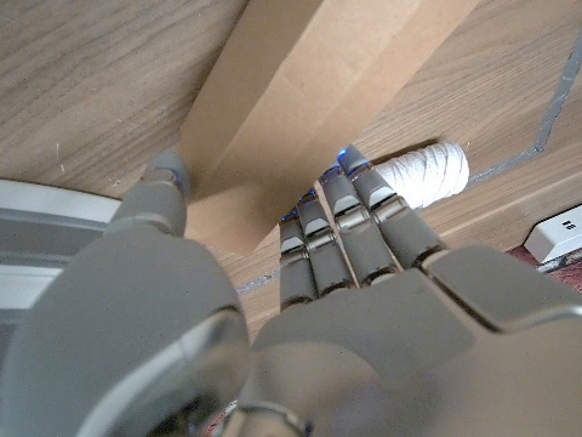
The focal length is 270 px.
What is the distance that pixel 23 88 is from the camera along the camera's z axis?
17.2 cm

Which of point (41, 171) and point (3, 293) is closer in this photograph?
point (3, 293)

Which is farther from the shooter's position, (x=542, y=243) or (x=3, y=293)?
(x=542, y=243)

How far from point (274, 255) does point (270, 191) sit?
0.22 meters

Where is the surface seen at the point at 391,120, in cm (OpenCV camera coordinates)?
(9.4, -8.4, 25.0)

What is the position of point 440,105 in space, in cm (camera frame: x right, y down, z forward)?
(14.1, -9.8, 25.1)

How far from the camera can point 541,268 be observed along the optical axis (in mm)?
499

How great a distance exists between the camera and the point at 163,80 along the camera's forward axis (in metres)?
0.19

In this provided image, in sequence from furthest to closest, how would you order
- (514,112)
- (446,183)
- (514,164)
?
(514,164), (514,112), (446,183)

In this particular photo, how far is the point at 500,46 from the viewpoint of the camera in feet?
0.74

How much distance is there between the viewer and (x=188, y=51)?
0.18 metres

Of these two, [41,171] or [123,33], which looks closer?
[123,33]

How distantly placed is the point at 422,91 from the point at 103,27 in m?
0.24

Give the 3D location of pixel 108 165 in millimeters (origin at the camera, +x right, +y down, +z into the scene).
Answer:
(-141, -37, 216)

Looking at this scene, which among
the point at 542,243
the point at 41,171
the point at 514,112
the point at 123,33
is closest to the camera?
the point at 123,33

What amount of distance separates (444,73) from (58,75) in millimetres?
281

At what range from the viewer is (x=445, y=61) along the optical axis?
22.3 centimetres

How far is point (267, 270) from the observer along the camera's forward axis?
0.37 meters

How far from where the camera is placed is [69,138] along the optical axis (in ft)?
0.65

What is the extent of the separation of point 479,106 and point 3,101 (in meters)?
0.38

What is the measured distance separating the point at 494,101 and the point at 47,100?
1.202ft

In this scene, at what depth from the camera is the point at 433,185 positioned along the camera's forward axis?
0.25 m

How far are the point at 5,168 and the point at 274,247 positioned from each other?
0.24 m
